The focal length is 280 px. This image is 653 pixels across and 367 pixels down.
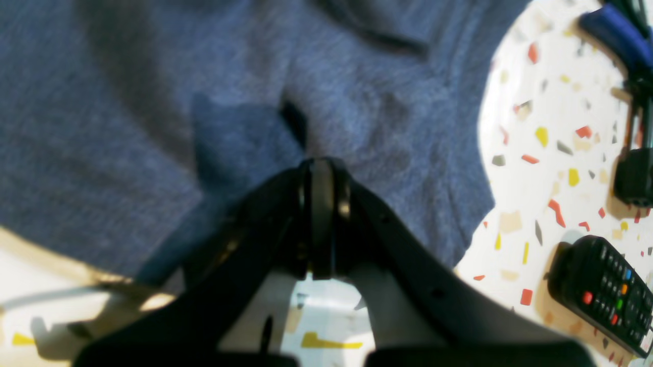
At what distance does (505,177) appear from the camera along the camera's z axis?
163mm

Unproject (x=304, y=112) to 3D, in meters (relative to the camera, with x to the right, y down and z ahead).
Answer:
(-0.010, -0.030, 0.117)

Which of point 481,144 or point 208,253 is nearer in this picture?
point 208,253

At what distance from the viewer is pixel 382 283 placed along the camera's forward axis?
0.072 m

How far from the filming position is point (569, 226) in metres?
0.181

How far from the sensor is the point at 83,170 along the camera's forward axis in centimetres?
9.0

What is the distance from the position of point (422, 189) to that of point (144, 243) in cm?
11.9

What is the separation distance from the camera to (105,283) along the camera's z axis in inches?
3.65

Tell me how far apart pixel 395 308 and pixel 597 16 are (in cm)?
24.1

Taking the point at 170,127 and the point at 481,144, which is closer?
the point at 170,127

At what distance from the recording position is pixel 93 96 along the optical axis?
0.305 feet

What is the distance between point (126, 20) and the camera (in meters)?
0.096

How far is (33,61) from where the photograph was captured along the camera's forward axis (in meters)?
0.086

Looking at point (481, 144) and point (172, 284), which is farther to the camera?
point (481, 144)

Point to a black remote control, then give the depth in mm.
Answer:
[602,293], 163 mm

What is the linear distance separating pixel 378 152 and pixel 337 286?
0.208 feet

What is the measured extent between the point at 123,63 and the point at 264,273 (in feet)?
0.294

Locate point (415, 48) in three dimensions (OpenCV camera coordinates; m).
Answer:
(0.045, -0.069, 0.142)
